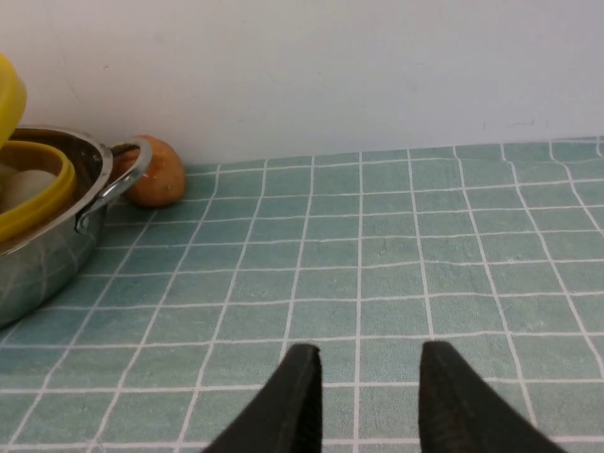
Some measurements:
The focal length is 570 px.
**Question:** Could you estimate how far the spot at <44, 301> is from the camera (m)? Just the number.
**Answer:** 0.433

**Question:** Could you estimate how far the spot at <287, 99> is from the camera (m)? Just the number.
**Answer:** 0.568

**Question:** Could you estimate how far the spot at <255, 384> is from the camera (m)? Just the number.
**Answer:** 0.342

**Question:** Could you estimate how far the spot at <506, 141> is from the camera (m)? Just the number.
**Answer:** 0.574

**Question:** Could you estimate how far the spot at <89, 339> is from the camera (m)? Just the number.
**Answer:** 0.397

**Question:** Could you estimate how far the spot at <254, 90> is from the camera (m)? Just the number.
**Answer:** 0.566

